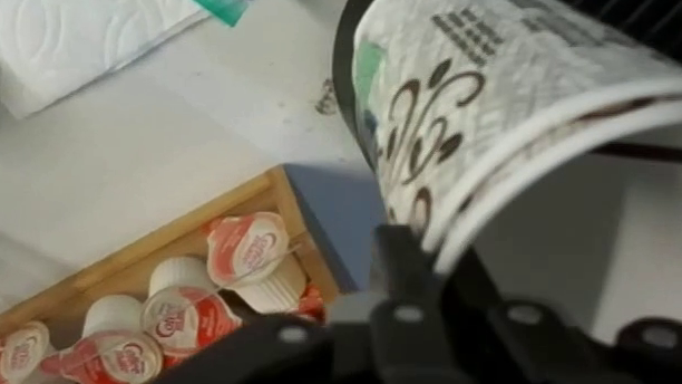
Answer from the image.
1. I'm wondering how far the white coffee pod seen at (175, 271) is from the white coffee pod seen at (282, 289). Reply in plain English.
The white coffee pod seen at (282, 289) and the white coffee pod seen at (175, 271) sit about 4.6 cm from each other.
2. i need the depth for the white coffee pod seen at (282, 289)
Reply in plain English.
The depth of the white coffee pod seen at (282, 289) is 31.1 cm.
